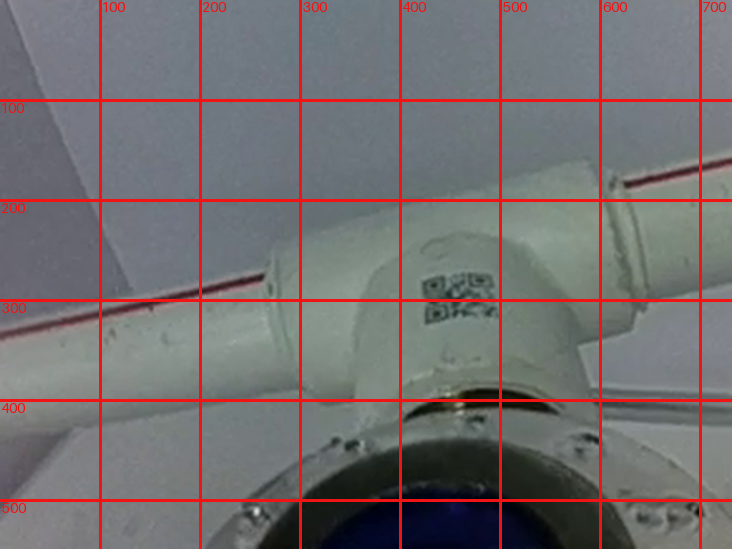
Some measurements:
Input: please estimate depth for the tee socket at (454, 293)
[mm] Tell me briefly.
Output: 138 mm, roughly.
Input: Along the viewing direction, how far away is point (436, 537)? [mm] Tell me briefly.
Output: It's roughly 76 mm from the lens.
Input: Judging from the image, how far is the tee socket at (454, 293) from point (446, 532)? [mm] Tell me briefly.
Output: That's roughly 66 mm.
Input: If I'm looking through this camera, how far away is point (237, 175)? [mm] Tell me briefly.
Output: Somewhere near 765 mm.
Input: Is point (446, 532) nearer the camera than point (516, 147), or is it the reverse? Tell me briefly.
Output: Going with point (446, 532).
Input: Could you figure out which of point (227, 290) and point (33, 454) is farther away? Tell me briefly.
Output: Point (33, 454) lies farther out.
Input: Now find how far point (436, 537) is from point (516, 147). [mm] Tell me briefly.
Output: I get 560 mm.
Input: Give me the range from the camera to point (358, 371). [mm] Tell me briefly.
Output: Its depth is about 143 mm.
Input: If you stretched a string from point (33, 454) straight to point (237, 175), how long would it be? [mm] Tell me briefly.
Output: 353 mm
